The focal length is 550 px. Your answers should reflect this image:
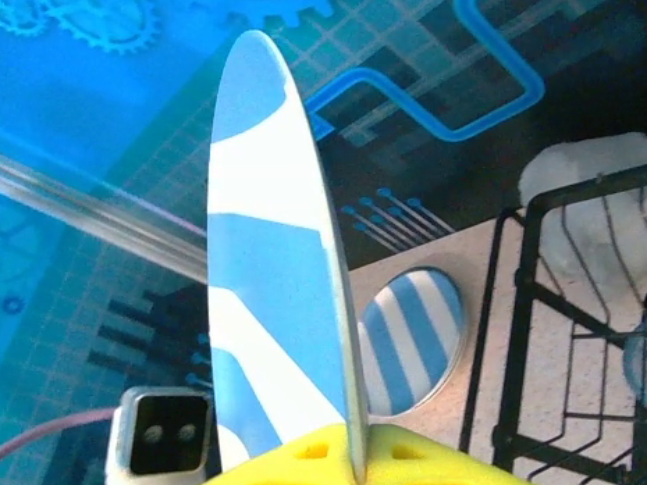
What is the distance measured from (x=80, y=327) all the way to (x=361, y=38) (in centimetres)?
62.3

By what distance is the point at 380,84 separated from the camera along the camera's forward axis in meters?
0.562

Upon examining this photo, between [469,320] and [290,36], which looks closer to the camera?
[290,36]

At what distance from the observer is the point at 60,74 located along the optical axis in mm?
651

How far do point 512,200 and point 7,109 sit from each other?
0.662 metres

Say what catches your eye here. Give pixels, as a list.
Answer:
- blue-and-white striped plate [274,286]

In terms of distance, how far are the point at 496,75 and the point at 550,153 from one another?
0.094m

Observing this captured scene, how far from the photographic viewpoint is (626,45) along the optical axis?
0.458 m

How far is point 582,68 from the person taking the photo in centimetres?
48.9

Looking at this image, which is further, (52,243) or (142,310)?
(142,310)

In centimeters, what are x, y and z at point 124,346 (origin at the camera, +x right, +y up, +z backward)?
(-31.8, -16.7, -88.9)

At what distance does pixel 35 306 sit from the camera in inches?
32.58

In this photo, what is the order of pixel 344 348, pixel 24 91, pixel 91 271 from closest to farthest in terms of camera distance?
pixel 344 348
pixel 24 91
pixel 91 271

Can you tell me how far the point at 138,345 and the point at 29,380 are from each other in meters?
0.162

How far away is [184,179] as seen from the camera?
79.6 cm

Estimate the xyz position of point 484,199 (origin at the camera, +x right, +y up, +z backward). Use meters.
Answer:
(0.207, 0.055, -0.687)

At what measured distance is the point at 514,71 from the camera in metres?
0.510

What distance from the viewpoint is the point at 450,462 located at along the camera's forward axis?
74 millimetres
